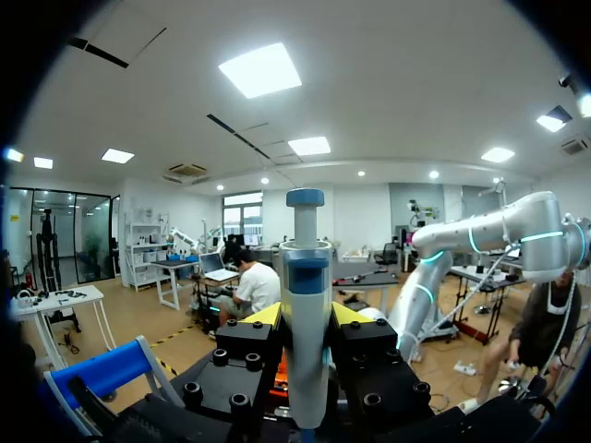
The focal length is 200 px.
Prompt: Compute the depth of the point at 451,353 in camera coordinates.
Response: ~1.27 metres.

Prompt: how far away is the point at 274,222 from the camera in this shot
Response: ~5.41 metres.

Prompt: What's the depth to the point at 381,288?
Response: ~1.64 metres.

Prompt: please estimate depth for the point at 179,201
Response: ~4.54 metres.

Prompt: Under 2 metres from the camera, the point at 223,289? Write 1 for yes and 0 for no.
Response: 0

